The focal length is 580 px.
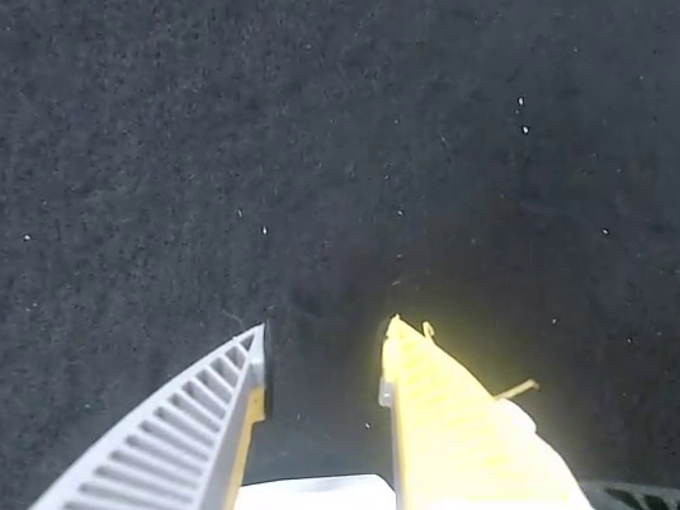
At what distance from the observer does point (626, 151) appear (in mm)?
206

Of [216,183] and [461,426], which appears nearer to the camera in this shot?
[461,426]

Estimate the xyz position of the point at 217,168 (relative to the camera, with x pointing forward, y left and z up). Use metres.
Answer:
(0.181, 0.039, 0.027)

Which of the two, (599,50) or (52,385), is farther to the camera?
(599,50)

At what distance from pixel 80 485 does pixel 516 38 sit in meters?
0.193

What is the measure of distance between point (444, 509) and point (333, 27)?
16.4cm

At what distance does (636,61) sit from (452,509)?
19.5cm

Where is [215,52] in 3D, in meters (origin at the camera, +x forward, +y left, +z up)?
(0.187, 0.040, 0.065)

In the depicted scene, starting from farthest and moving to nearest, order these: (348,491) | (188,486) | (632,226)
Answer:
(632,226) > (348,491) > (188,486)

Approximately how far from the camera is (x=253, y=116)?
7.33 inches

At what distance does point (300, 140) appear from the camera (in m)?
0.187

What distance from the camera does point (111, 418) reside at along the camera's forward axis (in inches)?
6.50

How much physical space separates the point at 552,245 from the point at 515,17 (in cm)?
8.3

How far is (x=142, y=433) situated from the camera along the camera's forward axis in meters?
0.093

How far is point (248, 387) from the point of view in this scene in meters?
0.111

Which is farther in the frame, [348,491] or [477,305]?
[477,305]

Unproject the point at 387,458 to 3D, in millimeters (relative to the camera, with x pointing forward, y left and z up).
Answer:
(176, -14, -62)

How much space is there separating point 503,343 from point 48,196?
148 mm

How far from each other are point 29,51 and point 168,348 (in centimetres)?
10.1

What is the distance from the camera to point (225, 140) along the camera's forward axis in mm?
183

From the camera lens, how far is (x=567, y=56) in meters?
0.208

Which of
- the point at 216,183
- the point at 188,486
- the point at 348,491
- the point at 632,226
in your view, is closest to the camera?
the point at 188,486

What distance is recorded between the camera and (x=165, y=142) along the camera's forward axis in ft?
0.590
